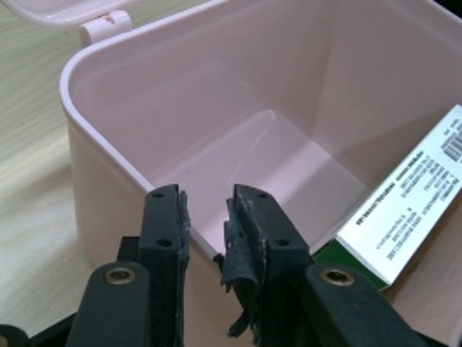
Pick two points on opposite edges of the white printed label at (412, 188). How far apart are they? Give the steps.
Physical span ≈ 2.8 cm
Endpoints: (393, 172), (441, 212)
Span in pixels = √((441 - 393)² + (212 - 172)²) = 62 px
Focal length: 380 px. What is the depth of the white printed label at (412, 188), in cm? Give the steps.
Distance = focal length · physical span / span in pixels = 380 · 2.8 / 62 = 17.2 cm
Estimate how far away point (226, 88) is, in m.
0.244
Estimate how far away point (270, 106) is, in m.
0.320
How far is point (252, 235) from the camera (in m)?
0.087
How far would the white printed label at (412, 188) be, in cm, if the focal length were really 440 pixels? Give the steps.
Distance = focal length · physical span / span in pixels = 440 · 2.8 / 62 = 19.9 cm
